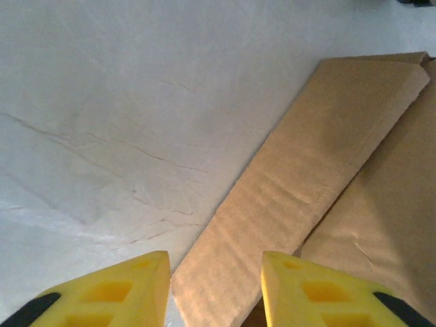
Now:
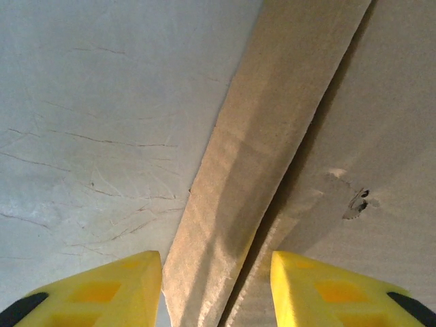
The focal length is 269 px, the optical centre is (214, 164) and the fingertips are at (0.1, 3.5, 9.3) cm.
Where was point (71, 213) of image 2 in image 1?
[107, 214]
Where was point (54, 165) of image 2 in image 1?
[111, 169]
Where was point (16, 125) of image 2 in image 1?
[94, 131]
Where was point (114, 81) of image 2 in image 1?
[180, 111]
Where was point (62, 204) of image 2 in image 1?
[103, 204]
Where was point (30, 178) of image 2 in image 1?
[87, 177]
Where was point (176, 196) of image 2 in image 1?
[193, 213]
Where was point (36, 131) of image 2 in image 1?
[108, 138]
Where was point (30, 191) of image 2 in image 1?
[82, 188]
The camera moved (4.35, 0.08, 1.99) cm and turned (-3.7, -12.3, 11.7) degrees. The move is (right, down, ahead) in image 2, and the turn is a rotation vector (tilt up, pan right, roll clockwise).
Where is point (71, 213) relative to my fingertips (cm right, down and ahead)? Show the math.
Match in image 1: (107, 214)
Lens distortion: small
Corrected for the turn = (107, 214) rotated by (3.7, 12.3, -11.7) degrees = (180, 208)
Disparity in x = 180 - 71 = 109 px
Pixels from centre = 180 - 214 = -34 px
Depth = (focal length * move right - pixels from centre * move ahead) / disparity = (269 * 4.35 - (-34) * 1.99) / 109 = (1170.15 - (-67.66)) / 109 = 1237.81 / 109 = 11.4 cm
Right of the camera = (x - centre x) * depth / focal length = (71 - 214) * 11.4 / 269 = -6.1 cm
Down from the camera = (y - centre y) * depth / focal length = (213 - 164) * 11.4 / 269 = 2.1 cm
Offset = (right, down, depth) - fingertips = (-6.1, 2.1, 11.4) - (0.1, 3.5, 9.3) = (-6.2, -1.4, 2.1) cm
If I closed now, would that point be between the fingertips? no
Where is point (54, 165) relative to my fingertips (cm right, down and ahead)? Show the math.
Match in image 1: (111, 169)
Lens distortion: small
Corrected for the turn = (111, 169) rotated by (3.7, 12.3, -11.7) degrees = (174, 166)
Disparity in x = 174 - 54 = 120 px
Pixels from centre = 174 - 214 = -40 px
Depth = (focal length * move right - pixels from centre * move ahead) / disparity = (269 * 4.35 - (-40) * 1.99) / 120 = (1170.15 - (-79.6)) / 120 = 1249.75 / 120 = 10.4 cm
Right of the camera = (x - centre x) * depth / focal length = (54 - 214) * 10.4 / 269 = -6.2 cm
Down from the camera = (y - centre y) * depth / focal length = (165 - 164) * 10.4 / 269 = 0.0 cm
Offset = (right, down, depth) - fingertips = (-6.2, 0.0, 10.4) - (0.1, 3.5, 9.3) = (-6.3, -3.5, 1.1) cm
If I closed now, would that point be between the fingertips? no
